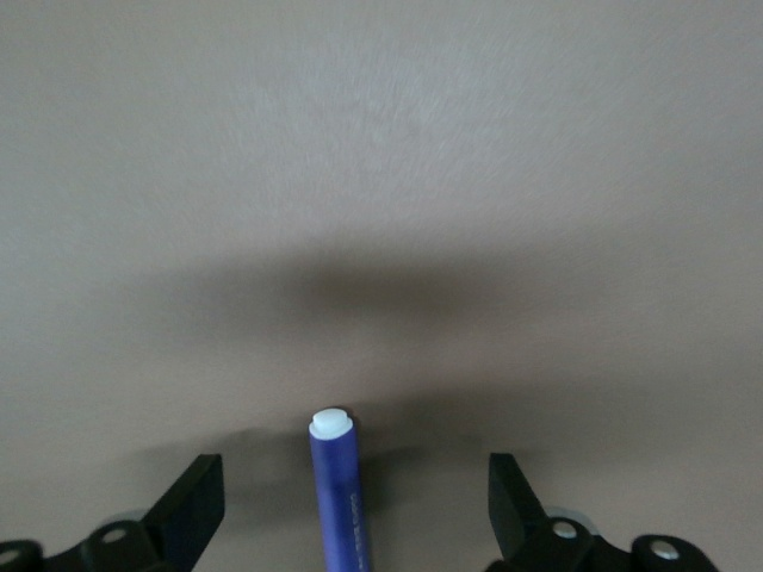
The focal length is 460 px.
[INFO] offset from gripper axis to the pen at column 336, row 493: Left by 6 mm, down by 5 mm
[INFO] distance camera to the pen at column 336, row 493: 155 mm
